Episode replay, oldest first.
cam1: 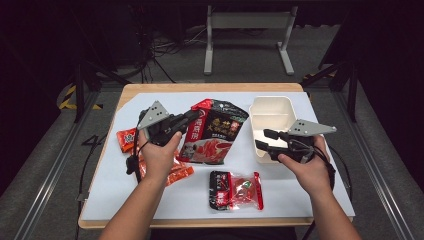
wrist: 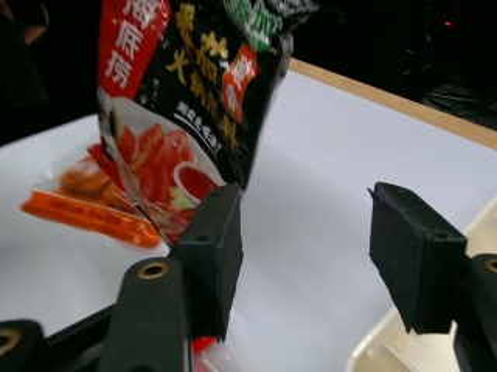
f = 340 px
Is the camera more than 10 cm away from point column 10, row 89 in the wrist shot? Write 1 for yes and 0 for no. 1
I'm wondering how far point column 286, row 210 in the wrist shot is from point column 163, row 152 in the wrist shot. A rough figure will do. About 17 cm
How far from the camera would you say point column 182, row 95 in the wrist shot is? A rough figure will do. About 18 cm
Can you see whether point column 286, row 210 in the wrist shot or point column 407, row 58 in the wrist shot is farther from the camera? Point column 407, row 58 in the wrist shot
